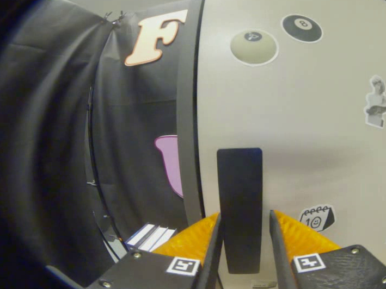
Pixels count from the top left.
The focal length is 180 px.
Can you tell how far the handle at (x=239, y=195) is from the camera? 13.4 cm
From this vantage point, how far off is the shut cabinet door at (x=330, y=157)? 12.2 cm
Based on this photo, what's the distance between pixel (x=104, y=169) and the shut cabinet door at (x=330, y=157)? 78.3 cm
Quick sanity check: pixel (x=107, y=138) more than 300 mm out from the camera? yep
